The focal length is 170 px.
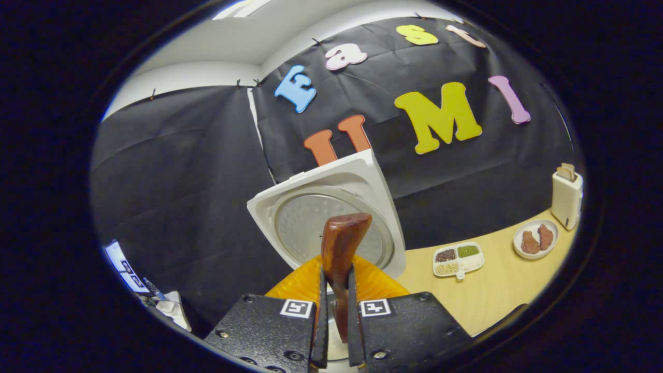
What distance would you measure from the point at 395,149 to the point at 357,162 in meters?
0.564

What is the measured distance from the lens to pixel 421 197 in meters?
0.630

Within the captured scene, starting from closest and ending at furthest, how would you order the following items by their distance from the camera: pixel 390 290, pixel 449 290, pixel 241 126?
pixel 390 290 → pixel 449 290 → pixel 241 126

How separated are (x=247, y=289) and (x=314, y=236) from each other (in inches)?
31.21

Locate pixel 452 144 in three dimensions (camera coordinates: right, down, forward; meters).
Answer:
(0.496, -0.214, 0.531)

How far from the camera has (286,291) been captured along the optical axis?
3.00 inches

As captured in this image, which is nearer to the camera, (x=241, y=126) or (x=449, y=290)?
(x=449, y=290)

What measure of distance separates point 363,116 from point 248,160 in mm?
656

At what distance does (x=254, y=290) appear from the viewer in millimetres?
662

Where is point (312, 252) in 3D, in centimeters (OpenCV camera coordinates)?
(-3.1, 10.9, 24.1)

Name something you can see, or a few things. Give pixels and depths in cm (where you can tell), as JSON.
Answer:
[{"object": "plate", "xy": [536, 239]}, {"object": "white holder", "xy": [566, 200]}, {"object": "wooden spoon", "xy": [341, 249], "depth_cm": 9.7}]

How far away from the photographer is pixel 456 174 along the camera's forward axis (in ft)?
1.795

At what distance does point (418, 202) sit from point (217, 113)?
4.011ft

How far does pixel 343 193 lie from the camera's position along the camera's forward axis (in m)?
0.172

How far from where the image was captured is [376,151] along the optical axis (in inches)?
26.56

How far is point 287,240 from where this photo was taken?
25.3 cm

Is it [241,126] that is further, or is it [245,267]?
[241,126]

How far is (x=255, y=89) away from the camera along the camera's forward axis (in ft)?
2.937
